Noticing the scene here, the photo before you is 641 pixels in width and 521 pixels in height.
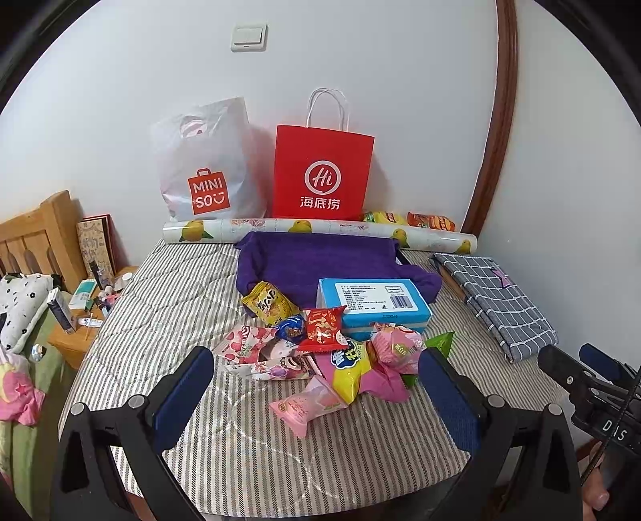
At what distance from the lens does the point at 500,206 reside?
0.639 meters

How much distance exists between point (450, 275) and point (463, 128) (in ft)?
1.639

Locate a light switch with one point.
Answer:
[248, 38]

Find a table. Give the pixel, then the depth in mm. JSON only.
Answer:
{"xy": [192, 288], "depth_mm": 402}

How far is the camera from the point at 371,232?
57.7 centimetres

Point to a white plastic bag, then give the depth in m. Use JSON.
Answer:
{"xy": [204, 163], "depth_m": 0.449}

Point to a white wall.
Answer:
(359, 60)

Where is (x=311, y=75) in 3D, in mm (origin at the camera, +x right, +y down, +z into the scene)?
(-12, -509, 464)

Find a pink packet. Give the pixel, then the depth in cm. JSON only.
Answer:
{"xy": [306, 404], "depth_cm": 23.2}

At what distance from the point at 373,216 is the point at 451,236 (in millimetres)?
239

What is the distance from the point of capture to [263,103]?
19.53 inches

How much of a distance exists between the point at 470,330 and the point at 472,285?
0.109m

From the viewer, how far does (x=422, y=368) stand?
10.0 cm

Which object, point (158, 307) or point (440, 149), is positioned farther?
point (440, 149)

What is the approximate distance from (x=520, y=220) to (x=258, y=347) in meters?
0.806

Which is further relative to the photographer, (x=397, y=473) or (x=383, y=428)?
(x=383, y=428)

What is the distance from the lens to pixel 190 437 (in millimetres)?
195

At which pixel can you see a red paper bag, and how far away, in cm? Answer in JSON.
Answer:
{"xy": [321, 172], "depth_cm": 53.1}

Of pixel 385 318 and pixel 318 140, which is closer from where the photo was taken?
pixel 385 318

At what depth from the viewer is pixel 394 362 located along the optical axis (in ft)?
0.843

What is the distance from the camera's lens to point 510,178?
57.1cm

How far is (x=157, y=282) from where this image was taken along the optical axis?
39.9cm

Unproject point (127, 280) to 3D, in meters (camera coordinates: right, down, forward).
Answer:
(-0.524, 0.005, 0.539)
